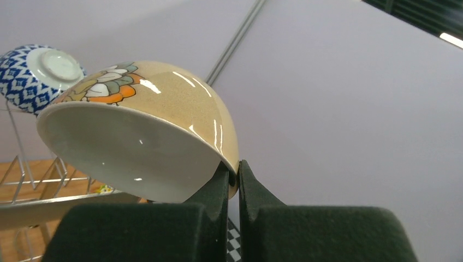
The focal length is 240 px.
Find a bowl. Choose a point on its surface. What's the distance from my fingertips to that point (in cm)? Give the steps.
Where the fingertips would meet: pixel (234, 162), depth: about 14.9 cm
Bowl: pixel (137, 126), depth: about 18.3 cm
Forward = object depth - fingertip depth = 18.3 - 14.9 = 3.4 cm
Right of the fingertips: about -7.6 cm
Down from the fingertips: about -2.4 cm
Total distance = sqrt(forward^2 + right^2 + down^2) = sqrt(3.4^2 + (-7.6)^2 + (-2.4)^2) = 8.7 cm
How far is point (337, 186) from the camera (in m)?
0.785
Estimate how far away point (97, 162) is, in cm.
17.7
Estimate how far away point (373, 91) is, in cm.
74.3
